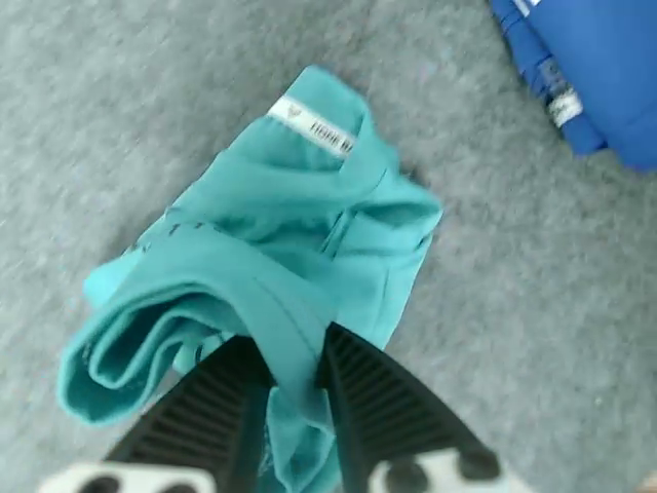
I'd like to know the width of the white label at pixel (x=288, y=110).
1.1 cm
Please tell me how long the white label at pixel (x=288, y=110) is.
(A) 12.4 cm
(B) 6.9 cm
(C) 3.9 cm
(C) 3.9 cm
